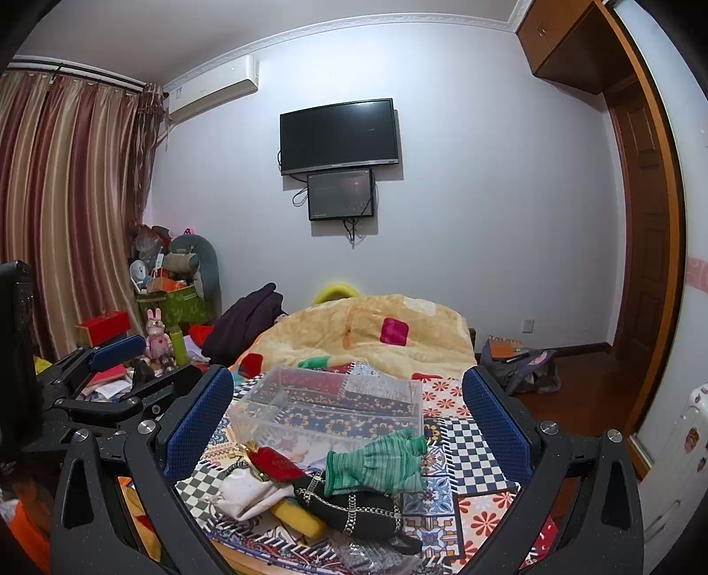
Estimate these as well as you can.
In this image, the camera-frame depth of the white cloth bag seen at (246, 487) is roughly 0.231 meters.
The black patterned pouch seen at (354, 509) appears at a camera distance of 0.207 meters.
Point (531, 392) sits 1.205 meters from the camera.
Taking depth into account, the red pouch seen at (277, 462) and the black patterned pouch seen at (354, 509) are 0.114 meters apart.
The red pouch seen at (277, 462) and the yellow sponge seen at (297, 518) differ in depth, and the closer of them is the yellow sponge.
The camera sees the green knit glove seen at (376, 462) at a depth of 0.243 meters.
